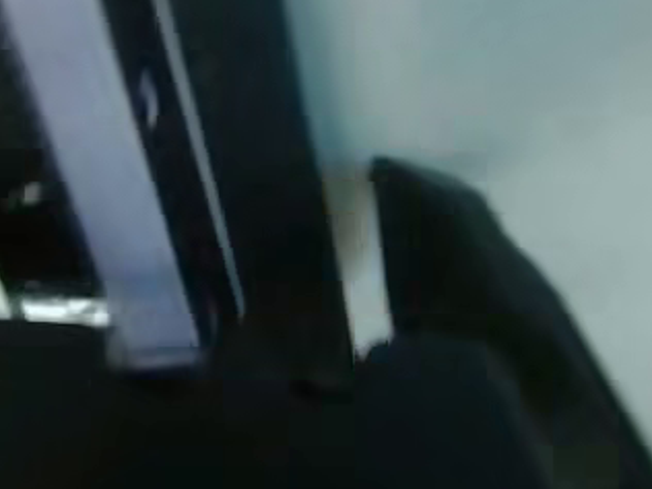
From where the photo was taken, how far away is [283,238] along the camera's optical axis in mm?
102

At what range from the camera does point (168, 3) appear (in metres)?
0.083

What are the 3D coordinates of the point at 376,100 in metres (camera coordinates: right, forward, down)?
(0.009, 0.118, -0.027)

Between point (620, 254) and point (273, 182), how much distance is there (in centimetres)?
7.6

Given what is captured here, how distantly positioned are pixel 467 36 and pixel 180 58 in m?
0.056

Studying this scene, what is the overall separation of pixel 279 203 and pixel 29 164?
0.133 feet

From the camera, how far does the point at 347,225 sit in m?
0.124

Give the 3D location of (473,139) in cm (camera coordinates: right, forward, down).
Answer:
(2.7, 12.4, -2.0)

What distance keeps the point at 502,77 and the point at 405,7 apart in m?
0.023

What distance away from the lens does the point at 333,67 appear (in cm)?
11.4

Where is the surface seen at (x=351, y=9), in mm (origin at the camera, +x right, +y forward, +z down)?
(5, 111, -42)

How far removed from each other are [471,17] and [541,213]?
0.041 metres

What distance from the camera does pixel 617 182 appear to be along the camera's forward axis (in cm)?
13.0

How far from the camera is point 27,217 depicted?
9.2cm

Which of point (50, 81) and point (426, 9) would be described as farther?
point (426, 9)

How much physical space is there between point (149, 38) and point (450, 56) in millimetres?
59

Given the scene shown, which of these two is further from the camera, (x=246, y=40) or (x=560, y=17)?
(x=560, y=17)

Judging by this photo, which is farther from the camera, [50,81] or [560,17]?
[560,17]

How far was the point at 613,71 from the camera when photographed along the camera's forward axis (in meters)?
0.123

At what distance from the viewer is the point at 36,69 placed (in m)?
0.083

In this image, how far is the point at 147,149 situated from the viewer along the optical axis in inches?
3.51
